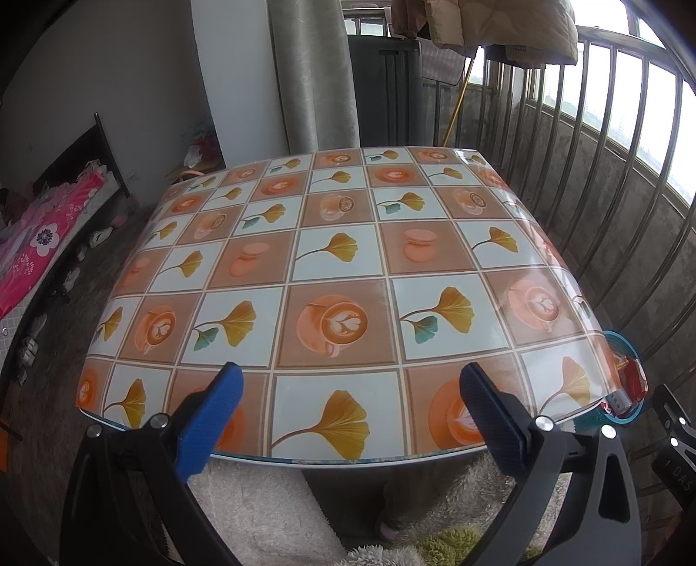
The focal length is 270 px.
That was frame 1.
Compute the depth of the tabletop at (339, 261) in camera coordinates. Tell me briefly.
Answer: I'd estimate 27.5 centimeters.
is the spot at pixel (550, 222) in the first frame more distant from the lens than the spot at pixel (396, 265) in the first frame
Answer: yes
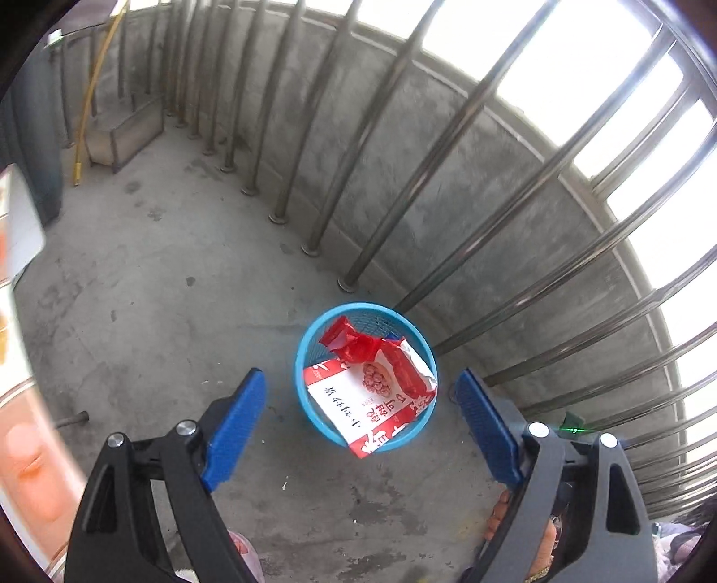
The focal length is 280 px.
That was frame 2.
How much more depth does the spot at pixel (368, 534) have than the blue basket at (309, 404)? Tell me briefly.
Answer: The gap is 10.1 centimeters.
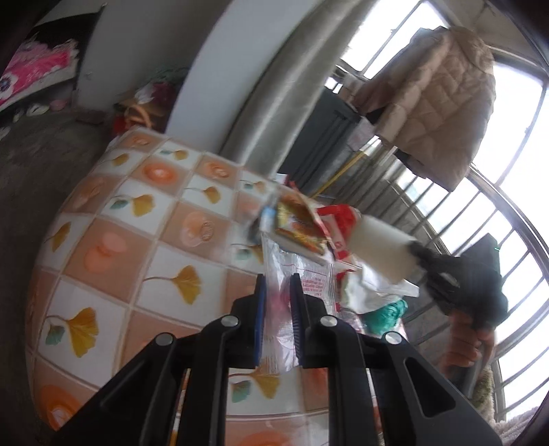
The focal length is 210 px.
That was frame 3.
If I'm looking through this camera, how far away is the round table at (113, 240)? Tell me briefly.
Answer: About 19.4 centimeters from the camera.
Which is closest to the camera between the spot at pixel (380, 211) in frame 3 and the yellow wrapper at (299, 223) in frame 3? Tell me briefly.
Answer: Going with the yellow wrapper at (299, 223) in frame 3.
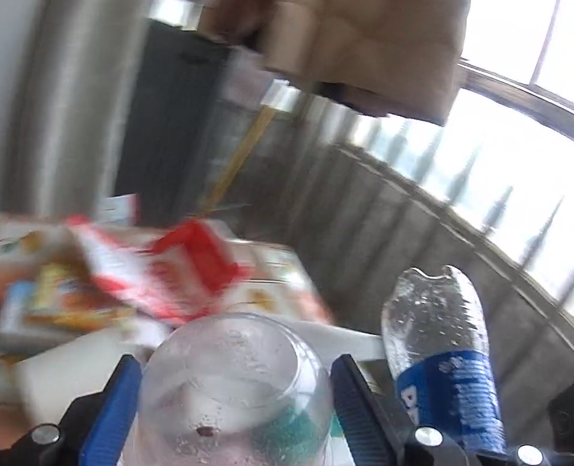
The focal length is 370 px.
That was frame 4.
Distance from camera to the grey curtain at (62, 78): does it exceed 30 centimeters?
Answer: yes
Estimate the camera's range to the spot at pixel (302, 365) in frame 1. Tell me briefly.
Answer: The depth is 19.7 centimeters.
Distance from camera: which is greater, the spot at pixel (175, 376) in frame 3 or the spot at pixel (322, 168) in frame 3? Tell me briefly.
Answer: That would be the spot at pixel (322, 168) in frame 3.
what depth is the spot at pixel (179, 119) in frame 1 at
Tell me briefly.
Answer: About 112.7 centimeters from the camera.
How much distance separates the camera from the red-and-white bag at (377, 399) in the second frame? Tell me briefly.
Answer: Somewhere near 42.5 centimeters.
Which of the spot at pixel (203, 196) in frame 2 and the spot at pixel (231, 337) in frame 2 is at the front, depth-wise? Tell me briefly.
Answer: It looks like the spot at pixel (231, 337) in frame 2 is nearer.
